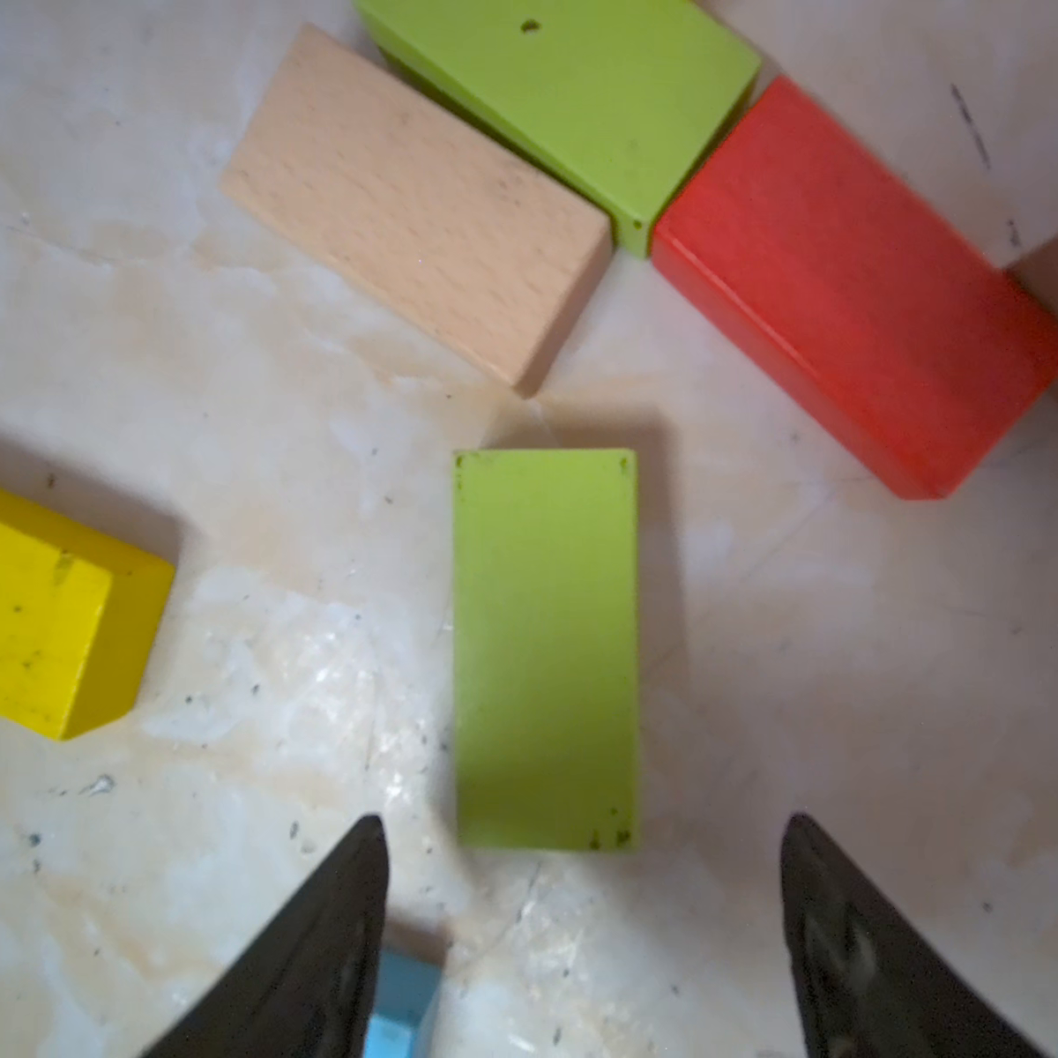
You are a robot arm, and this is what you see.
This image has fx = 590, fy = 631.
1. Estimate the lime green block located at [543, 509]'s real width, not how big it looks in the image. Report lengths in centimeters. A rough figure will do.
3 centimeters
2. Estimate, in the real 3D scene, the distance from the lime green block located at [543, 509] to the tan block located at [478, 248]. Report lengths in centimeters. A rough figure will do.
4 centimeters
